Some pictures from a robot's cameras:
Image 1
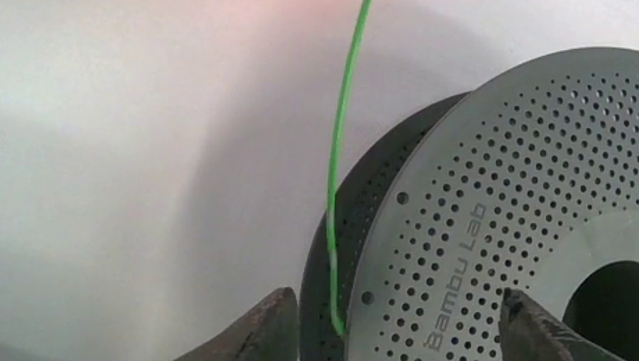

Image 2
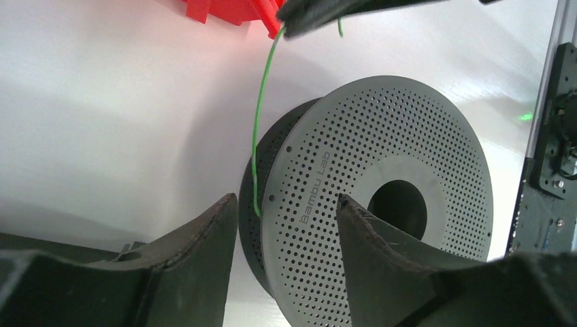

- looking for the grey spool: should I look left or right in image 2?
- right
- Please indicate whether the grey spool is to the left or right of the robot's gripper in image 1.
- right
